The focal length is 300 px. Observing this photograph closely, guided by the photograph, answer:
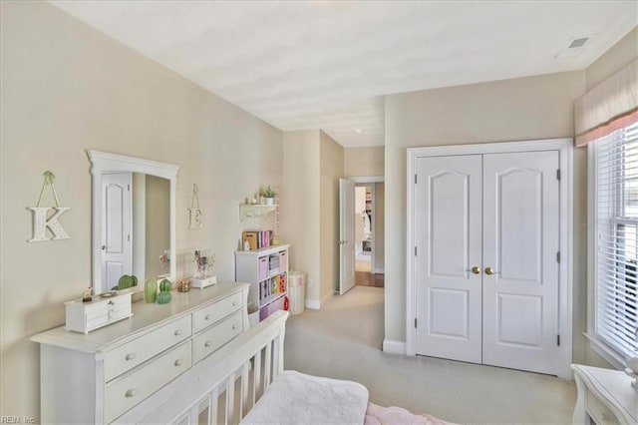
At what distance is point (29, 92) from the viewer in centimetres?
163

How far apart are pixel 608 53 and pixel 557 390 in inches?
105

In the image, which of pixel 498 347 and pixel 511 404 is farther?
pixel 498 347

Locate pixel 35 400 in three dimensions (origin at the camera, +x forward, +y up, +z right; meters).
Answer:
(1.64, -1.04, -1.56)

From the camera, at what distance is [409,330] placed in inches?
119

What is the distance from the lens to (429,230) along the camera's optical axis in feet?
9.74

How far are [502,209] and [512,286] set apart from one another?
72 cm

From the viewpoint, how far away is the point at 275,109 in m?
3.57

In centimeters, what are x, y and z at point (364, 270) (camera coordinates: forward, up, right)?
(753, -148, 115)

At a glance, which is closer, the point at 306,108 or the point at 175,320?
the point at 175,320

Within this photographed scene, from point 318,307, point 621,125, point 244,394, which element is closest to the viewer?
point 244,394

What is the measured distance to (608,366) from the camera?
7.24ft

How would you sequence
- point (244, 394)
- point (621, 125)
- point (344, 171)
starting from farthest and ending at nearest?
point (344, 171)
point (621, 125)
point (244, 394)

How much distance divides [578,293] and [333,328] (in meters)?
2.49

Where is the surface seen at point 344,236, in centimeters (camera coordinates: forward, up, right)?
(538, -44, 46)

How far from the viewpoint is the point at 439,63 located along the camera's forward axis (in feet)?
8.07

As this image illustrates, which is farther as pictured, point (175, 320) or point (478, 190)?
point (478, 190)

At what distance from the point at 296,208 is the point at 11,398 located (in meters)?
3.45

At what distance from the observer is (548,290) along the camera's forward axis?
104 inches

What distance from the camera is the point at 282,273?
13.4 ft

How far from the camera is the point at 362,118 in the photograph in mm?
3975

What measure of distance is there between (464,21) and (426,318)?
2.54 m

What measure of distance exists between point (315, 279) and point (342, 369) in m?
1.85
